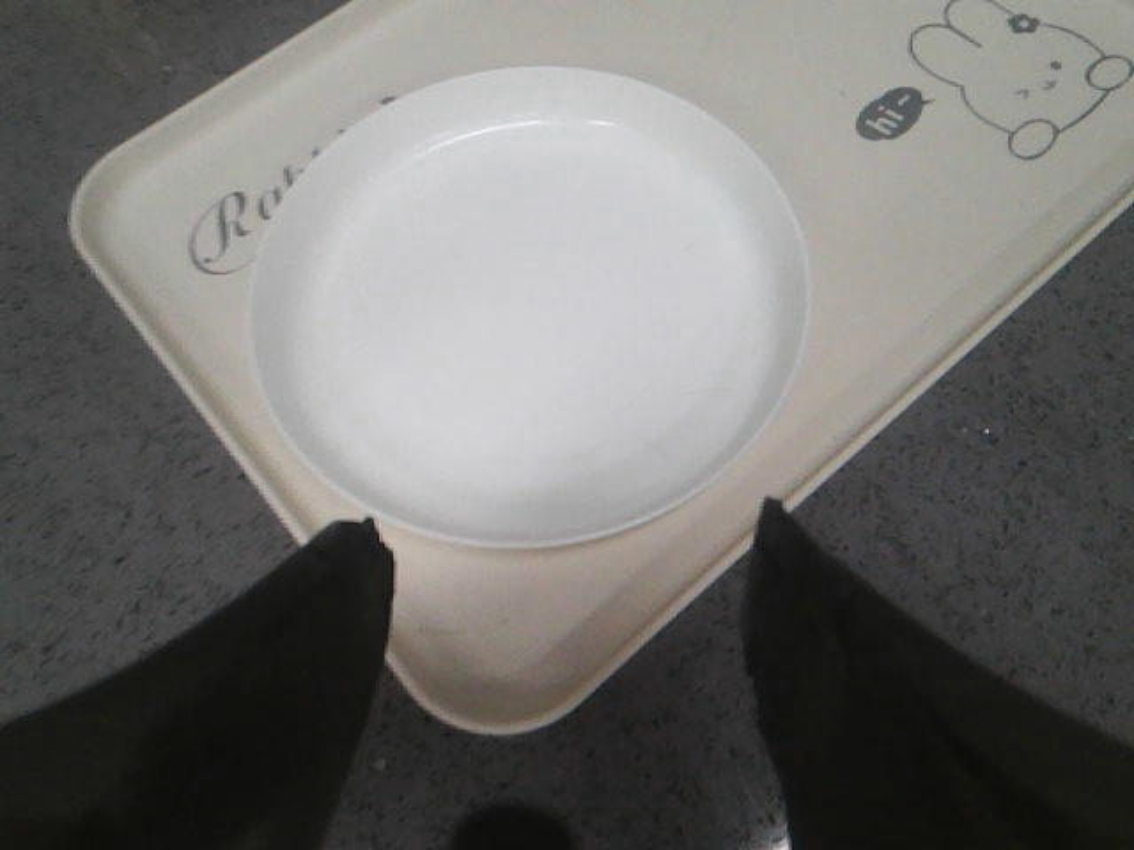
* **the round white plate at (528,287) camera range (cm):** 30.6
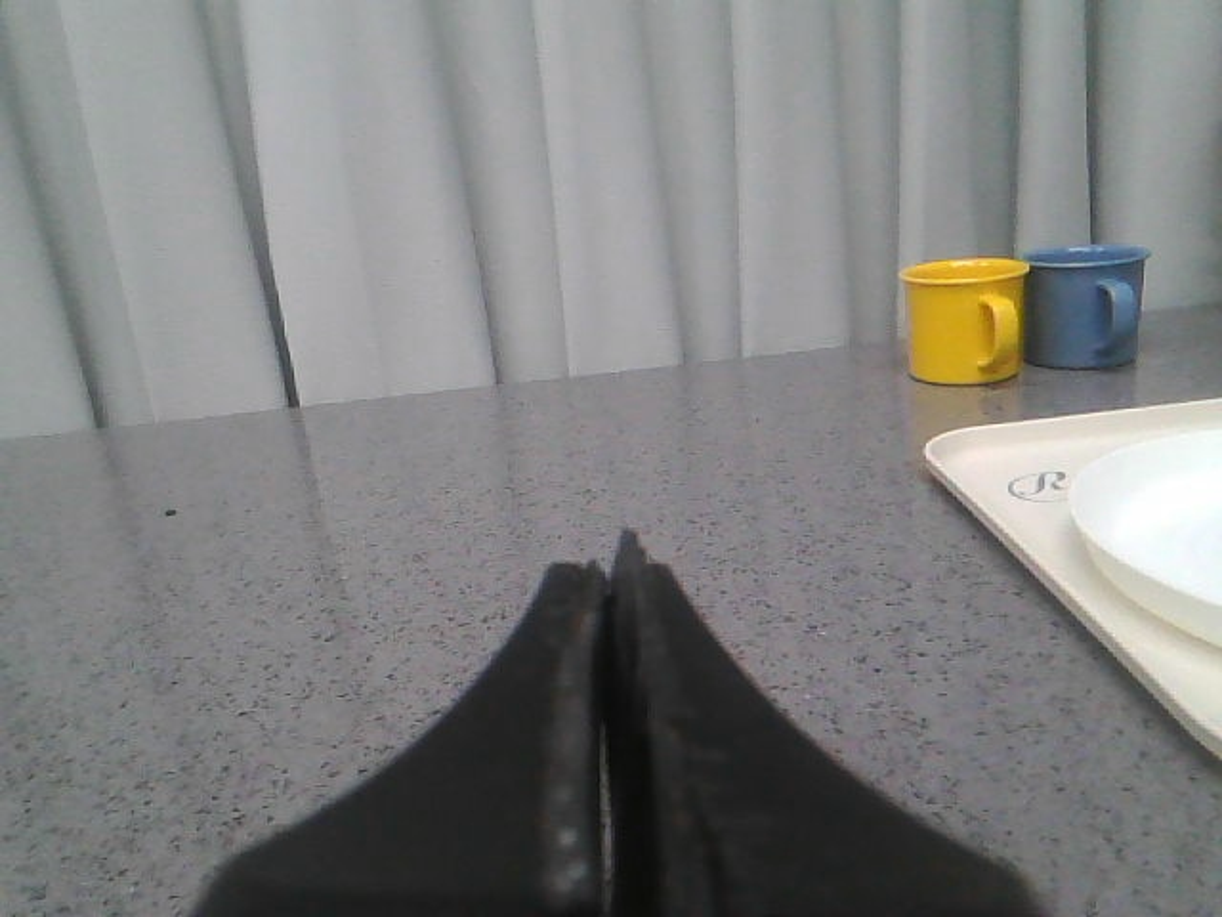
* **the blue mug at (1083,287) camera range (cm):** 58.3
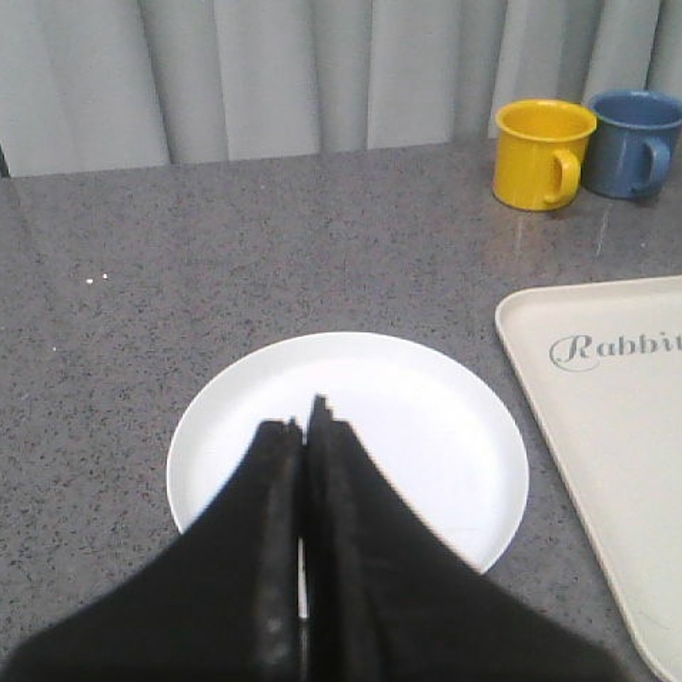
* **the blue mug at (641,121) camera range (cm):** 58.7
